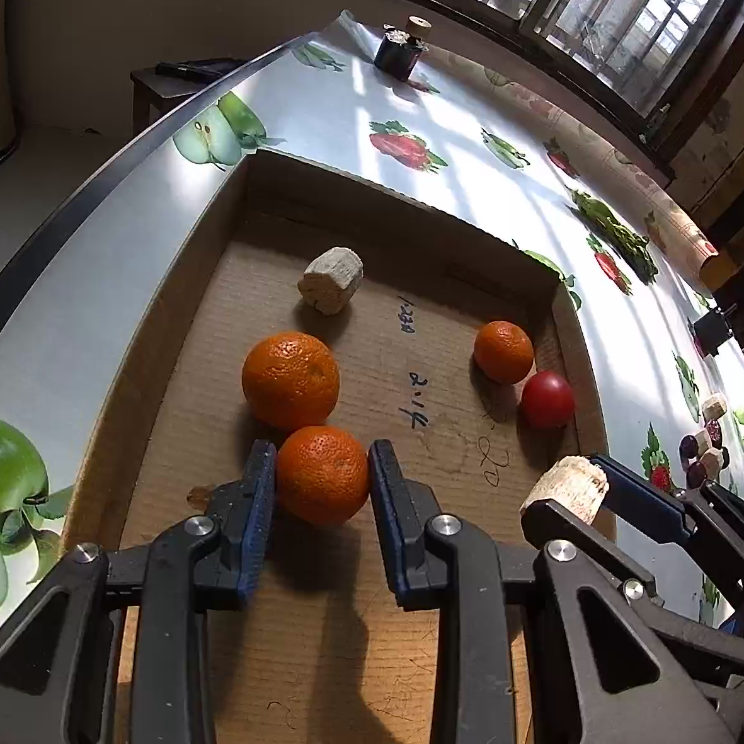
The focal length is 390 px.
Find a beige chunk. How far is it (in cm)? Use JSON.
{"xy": [331, 280], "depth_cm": 16.3}
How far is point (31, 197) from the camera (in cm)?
104.5
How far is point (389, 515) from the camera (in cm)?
8.4
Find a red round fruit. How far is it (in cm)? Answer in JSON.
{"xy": [547, 399], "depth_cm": 17.2}
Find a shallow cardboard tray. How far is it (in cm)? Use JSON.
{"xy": [385, 197], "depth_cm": 19.1}
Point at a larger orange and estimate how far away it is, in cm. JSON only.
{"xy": [290, 380], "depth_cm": 12.6}
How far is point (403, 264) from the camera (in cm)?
21.6
